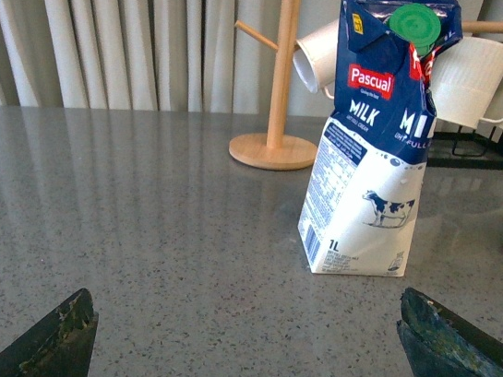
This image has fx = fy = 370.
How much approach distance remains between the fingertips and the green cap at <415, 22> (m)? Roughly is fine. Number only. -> 0.17
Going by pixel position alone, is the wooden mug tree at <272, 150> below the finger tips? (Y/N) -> N
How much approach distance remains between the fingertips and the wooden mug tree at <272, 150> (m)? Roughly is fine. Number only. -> 0.41
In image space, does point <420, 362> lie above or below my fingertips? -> below
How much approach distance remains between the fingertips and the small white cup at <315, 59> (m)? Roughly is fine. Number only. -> 0.39
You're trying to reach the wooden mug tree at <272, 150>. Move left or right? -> right
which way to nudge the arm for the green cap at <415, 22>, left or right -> right
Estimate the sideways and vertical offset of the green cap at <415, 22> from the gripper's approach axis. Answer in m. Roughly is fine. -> right by 0.11, up by 0.06
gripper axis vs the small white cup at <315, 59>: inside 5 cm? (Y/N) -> N
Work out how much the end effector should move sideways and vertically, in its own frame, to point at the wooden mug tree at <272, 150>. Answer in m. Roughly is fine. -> right by 0.08, down by 0.11
